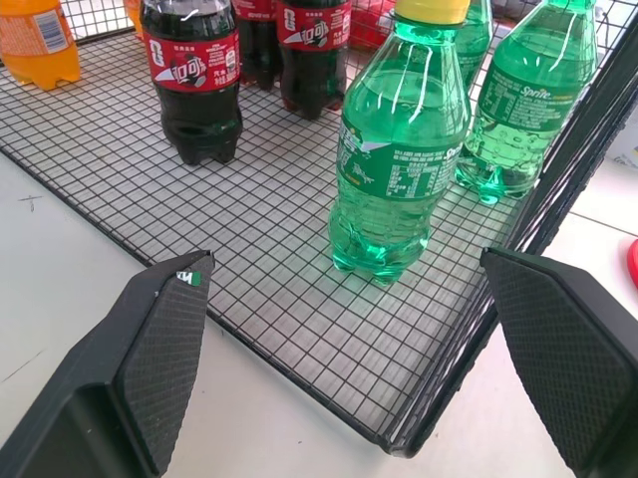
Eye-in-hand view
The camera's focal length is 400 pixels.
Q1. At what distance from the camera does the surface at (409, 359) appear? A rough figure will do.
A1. 22 centimetres from the camera.

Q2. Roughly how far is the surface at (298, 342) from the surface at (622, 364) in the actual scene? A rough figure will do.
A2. Somewhere around 18 centimetres.

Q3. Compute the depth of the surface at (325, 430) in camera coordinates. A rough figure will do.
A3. Looks like 19 centimetres.

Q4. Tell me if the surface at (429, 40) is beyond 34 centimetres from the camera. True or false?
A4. false

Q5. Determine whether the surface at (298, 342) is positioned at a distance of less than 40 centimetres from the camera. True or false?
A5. true

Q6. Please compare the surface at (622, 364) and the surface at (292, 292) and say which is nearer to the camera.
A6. Pretty sure it's the surface at (622, 364).

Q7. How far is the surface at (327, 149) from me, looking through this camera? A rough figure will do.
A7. Estimated at 35 centimetres.

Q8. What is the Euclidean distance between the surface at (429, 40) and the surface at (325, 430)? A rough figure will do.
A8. approx 18 centimetres

